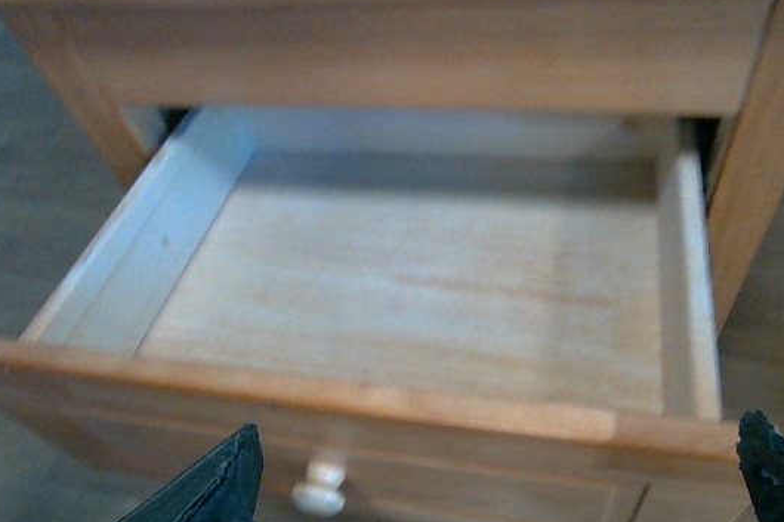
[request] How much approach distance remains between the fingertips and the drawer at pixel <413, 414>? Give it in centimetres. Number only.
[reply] 9.8
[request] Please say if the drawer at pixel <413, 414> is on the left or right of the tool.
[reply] left
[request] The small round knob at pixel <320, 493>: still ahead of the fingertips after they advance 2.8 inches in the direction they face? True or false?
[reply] True
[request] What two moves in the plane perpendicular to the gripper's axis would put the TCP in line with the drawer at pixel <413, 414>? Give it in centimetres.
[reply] 2.0 left; 7.8 down
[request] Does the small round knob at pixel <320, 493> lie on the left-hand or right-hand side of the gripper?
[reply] left
